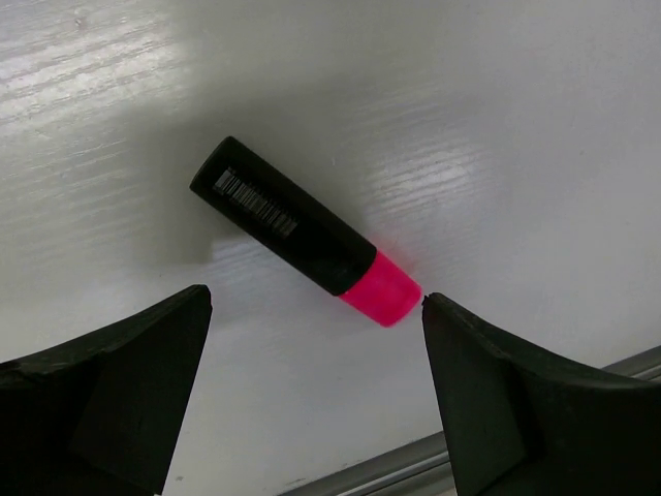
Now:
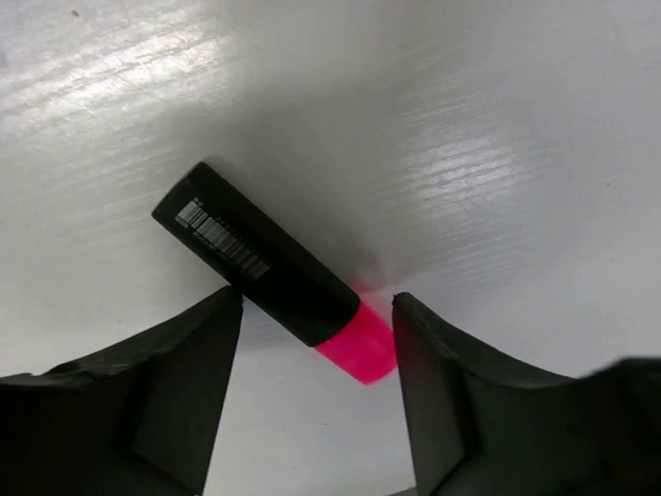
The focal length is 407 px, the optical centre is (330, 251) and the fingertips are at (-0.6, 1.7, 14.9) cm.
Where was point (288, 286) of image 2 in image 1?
[314, 241]
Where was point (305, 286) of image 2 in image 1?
[328, 240]
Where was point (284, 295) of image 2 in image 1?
[310, 248]
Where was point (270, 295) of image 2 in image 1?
[297, 250]
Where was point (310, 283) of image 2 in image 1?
[333, 237]
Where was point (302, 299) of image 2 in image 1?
[326, 251]
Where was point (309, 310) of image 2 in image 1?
[333, 261]
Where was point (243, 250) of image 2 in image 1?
[273, 211]
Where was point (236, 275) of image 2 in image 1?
[267, 234]
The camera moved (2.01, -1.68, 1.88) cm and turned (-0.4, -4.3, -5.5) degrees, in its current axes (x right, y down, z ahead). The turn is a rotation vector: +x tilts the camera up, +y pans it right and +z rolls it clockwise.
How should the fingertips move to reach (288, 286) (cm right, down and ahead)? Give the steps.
Match in image 1: (314, 241)
Lens distortion: small
With the camera's turn undone = (314, 241) rotated by (0.4, 4.3, 5.5) degrees = (346, 238)
Shift in x = 346 − 288 = 58 px
Pixels from centre = 346 − 330 = 16 px
Depth = (focal length × move right − pixels from centre × move ahead) ÷ shift = (407 × 2.01 − 16 × 1.88) ÷ 58 = (818.07 − 30.08) ÷ 58 = 787.99 ÷ 58 = 13.6 cm
Right of the camera = (x − centre x) × depth ÷ focal length = (288 − 330) × 13.6 ÷ 407 = -1.4 cm
Down from the camera = (y − centre y) × depth ÷ focal length = (286 − 251) × 13.6 ÷ 407 = 1.2 cm
From the fingertips = (right, down, depth) − fingertips = (-1.4, 1.2, 13.6) − (-0.6, 1.7, 14.9) = (-0.8, -0.5, -1.3) cm
Between the fingers? maybe
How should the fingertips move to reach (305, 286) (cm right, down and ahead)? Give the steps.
Match in image 1: (328, 240)
Lens distortion: small
With the camera's turn undone = (328, 240) rotated by (0.4, 4.3, 5.5) degrees = (360, 238)
Shift in x = 360 − 305 = 55 px
Pixels from centre = 360 − 330 = 30 px
Depth = (focal length × move right − pixels from centre × move ahead) ÷ shift = (407 × 2.01 − 30 × 1.88) ÷ 55 = (818.07 − 56.4) ÷ 55 = 761.67 ÷ 55 = 13.8 cm
Right of the camera = (x − centre x) × depth ÷ focal length = (305 − 330) × 13.8 ÷ 407 = -0.8 cm
Down from the camera = (y − centre y) × depth ÷ focal length = (286 − 251) × 13.8 ÷ 407 = 1.2 cm
From the fingertips = (right, down, depth) − fingertips = (-0.8, 1.2, 13.8) − (-0.6, 1.7, 14.9) = (-0.2, -0.5, -1.1) cm
Between the fingers? maybe
